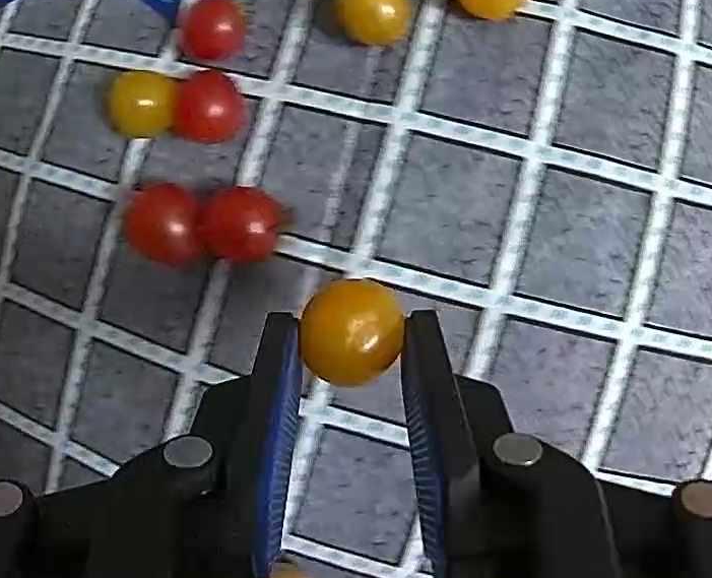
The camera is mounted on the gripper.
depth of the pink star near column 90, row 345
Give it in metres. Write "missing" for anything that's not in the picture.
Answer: missing
How far apart are the spot at pixel column 193, row 269 and the round orange-yellow tomato near column 353, row 333 in real space, point to point? Give it in metres. Write "missing" for anything that's not in the picture.
Answer: Roughly 0.09 m
